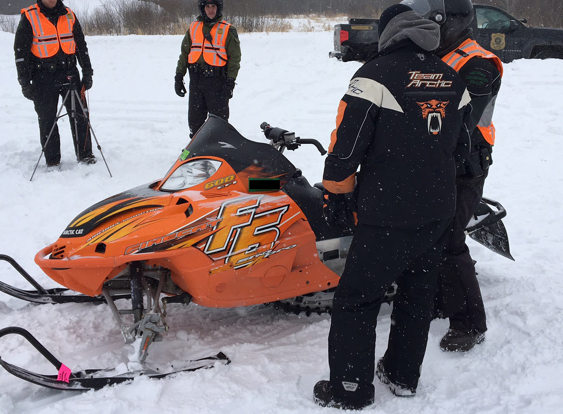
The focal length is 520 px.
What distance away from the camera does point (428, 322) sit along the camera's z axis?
2533 mm

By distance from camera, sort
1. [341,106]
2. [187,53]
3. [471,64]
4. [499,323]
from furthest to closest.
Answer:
1. [187,53]
2. [499,323]
3. [471,64]
4. [341,106]

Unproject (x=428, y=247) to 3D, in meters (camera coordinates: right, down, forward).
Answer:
(0.65, 0.18, 2.33)

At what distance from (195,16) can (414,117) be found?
17262 millimetres

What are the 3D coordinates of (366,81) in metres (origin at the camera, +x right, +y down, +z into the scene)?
(0.35, -0.51, 2.12)

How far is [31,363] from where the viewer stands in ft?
8.80

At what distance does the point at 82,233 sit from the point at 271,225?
0.97 m

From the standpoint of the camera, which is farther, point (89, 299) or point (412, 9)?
point (89, 299)

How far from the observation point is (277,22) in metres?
18.2

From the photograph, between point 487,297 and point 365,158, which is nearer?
point 365,158

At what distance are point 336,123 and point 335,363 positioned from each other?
109 centimetres

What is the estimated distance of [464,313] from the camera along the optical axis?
292 cm

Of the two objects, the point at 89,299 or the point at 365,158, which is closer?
the point at 365,158

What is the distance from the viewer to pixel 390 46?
7.18 feet

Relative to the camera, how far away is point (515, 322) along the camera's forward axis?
10.1 ft

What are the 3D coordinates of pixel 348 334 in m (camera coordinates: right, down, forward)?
(0.30, 0.57, 2.37)

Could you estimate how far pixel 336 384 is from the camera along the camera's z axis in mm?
2425

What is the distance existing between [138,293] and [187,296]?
0.27 m

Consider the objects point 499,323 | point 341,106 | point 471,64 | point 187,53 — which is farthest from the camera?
point 187,53

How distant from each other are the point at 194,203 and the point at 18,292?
1343mm

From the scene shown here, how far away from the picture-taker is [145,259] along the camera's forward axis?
256cm

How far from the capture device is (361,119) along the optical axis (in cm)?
211

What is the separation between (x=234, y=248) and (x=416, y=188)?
39.2 inches
